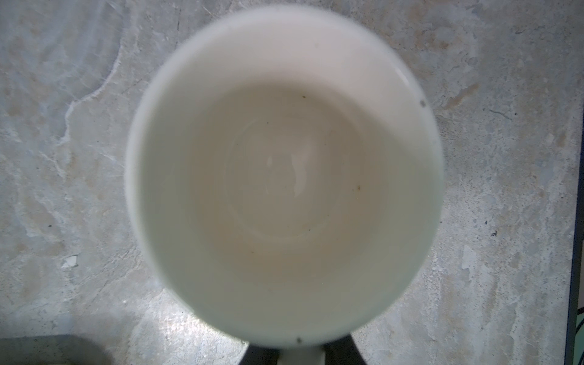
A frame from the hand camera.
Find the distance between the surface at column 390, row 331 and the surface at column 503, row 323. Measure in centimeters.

9.4 centimetres

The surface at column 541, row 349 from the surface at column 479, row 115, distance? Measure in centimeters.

18.9 centimetres

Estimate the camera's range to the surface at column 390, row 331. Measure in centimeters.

15.6 centimetres

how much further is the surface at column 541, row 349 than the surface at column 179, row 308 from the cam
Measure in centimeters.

2.6 centimetres

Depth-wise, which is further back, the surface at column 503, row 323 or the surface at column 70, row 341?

the surface at column 503, row 323

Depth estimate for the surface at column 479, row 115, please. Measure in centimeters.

15.1 centimetres

